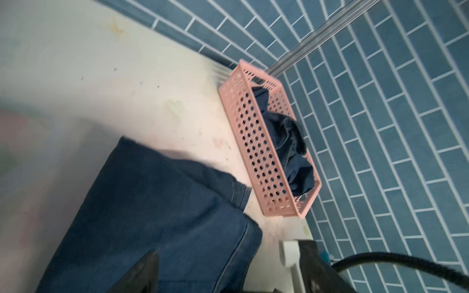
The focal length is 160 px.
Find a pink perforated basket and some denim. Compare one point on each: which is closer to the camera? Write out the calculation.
Pink perforated basket: at (277, 202), depth ≈ 35.3 cm
Denim: at (168, 205), depth ≈ 19.0 cm
Compare the depths: 19.0 < 35.3
Closer: denim
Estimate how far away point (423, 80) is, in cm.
41.5
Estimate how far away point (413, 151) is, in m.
0.435
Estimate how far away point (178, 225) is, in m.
0.192
